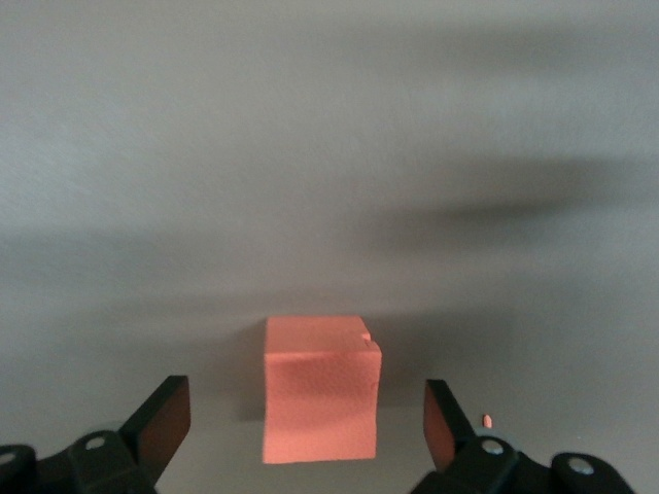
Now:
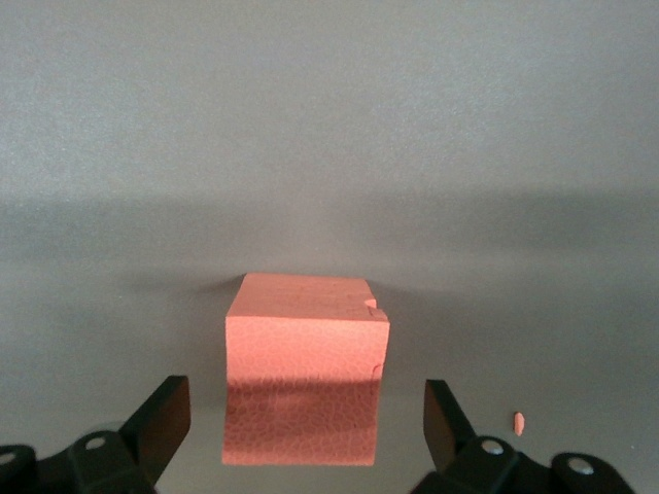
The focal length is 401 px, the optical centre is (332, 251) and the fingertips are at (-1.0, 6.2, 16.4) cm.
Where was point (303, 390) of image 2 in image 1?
[321, 405]
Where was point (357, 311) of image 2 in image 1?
[357, 343]
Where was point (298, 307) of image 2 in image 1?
[313, 342]
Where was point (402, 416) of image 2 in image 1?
[394, 423]
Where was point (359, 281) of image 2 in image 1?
[356, 318]
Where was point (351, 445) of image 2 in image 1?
[358, 444]
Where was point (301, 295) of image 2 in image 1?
[313, 333]
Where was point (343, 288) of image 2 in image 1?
[344, 325]
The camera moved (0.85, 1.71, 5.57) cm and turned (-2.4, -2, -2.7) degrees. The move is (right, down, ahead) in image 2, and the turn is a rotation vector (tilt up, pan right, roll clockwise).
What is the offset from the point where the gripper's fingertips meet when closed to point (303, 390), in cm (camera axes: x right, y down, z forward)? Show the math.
Same point in image 1: (321, 405)
Lens distortion: small
Without the rotation = (321, 405) rotated by (2.4, 2, 2.7) degrees = (328, 386)
Disparity in x = 328 − 303 = 25 px
Pixels from centre = 328 − 332 = -4 px
Depth = (focal length × move right − pixels from centre × move ahead) / disparity = (401 × 0.85 − (-4) × 5.57) / 25 = (340.85 − (-22.28)) / 25 = 363.13 / 25 = 14.5 cm
Right of the camera = (x − centre x) × depth / focal length = (303 − 332) × 14.5 / 401 = -1.0 cm
Down from the camera = (y − centre y) × depth / focal length = (390 − 251) × 14.5 / 401 = 5.0 cm
Offset = (right, down, depth) − fingertips = (-1.0, 5.0, 14.5) − (-1.0, 6.2, 16.4) = (0.0, -1.2, -1.9) cm
Between the fingers? maybe
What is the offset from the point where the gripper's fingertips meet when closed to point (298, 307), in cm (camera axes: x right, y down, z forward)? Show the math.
Same point in image 1: (313, 342)
Lens distortion: small
Without the rotation = (313, 342) rotated by (2.4, 2, 2.7) degrees = (323, 324)
Disparity in x = 323 − 298 = 25 px
Pixels from centre = 323 − 332 = -9 px
Depth = (focal length × move right − pixels from centre × move ahead) / disparity = (401 × 0.85 − (-9) × 5.57) / 25 = (340.85 − (-50.13)) / 25 = 390.98 / 25 = 15.6 cm
Right of the camera = (x − centre x) × depth / focal length = (298 − 332) × 15.6 / 401 = -1.3 cm
Down from the camera = (y − centre y) × depth / focal length = (307 − 251) × 15.6 / 401 = 2.2 cm
Offset = (right, down, depth) − fingertips = (-1.3, 2.2, 15.6) − (-1.0, 6.2, 16.4) = (-0.3, -4.0, -0.8) cm
Between the fingers? no
